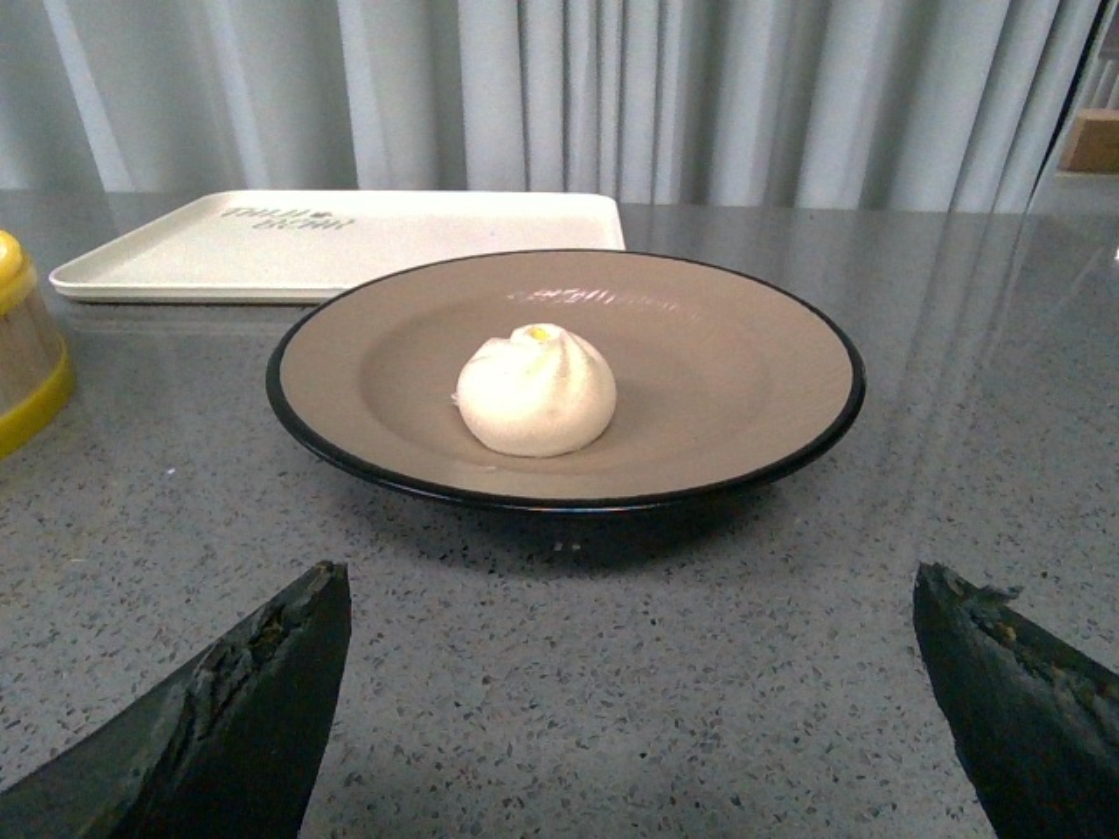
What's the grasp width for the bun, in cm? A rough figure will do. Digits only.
6
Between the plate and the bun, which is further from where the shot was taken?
plate
